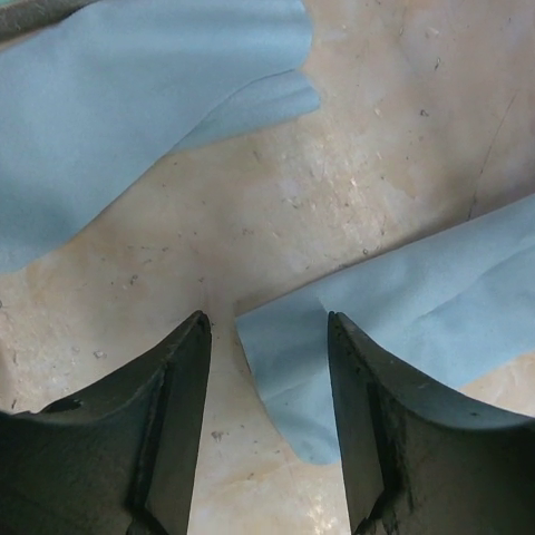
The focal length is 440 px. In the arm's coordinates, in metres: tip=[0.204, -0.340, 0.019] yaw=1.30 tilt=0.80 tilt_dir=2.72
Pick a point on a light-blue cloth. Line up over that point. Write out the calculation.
Light-blue cloth: pixel (473, 295)
Where the gripper would land: (267, 321)
Gap right in the image ≈ 0.081 m
Gap up in the image ≈ 0.006 m
Image right, in the arm's axes = (cos(yaw), sin(yaw)) = (cos(1.30), sin(1.30)) = (0.267, 0.964)
Image up, in the arm's axes = (-sin(yaw), cos(yaw)) = (-0.964, 0.267)
Move = gap right × image right + gap up × image up = 0.081 × (0.267, 0.964) + 0.006 × (-0.964, 0.267) = (0.016, 0.080) m
Goal = tip + move = (0.204, -0.340) + (0.016, 0.080) = (0.220, -0.260) m
Distance to move = √(0.016² + 0.080²) = 0.082 m
Lined up before the move (within 0.02 m)? 0.082 ≥ 0.02, so no
